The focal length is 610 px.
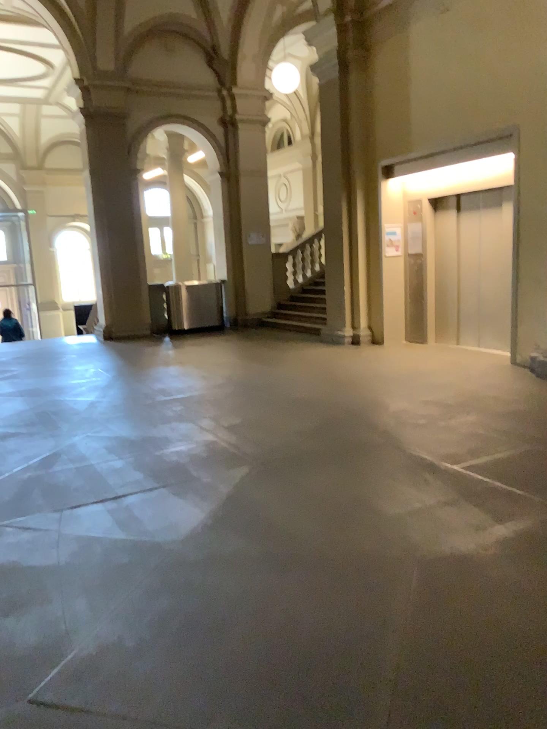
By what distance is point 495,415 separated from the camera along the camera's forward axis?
497 cm

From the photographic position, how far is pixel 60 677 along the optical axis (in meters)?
2.07

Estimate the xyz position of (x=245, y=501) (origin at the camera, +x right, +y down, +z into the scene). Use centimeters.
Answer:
(-17, 80, 351)

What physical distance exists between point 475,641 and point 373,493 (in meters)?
1.41

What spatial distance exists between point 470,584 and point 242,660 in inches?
40.2

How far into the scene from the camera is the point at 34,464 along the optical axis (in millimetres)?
4320

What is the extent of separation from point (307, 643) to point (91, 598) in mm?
966

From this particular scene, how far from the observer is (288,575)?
2668 mm

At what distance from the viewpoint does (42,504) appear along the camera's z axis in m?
3.61

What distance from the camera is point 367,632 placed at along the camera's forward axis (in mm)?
2232

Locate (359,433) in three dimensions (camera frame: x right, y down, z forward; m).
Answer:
(0.66, 0.55, 4.72)

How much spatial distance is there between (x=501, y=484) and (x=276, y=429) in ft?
6.20

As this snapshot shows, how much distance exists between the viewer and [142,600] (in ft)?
8.24

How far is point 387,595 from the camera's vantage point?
2.47 m

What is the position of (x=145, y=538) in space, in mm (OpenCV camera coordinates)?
(-660, 898, 3096)

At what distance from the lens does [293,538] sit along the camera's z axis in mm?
3020

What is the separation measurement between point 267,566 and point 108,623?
0.73 metres
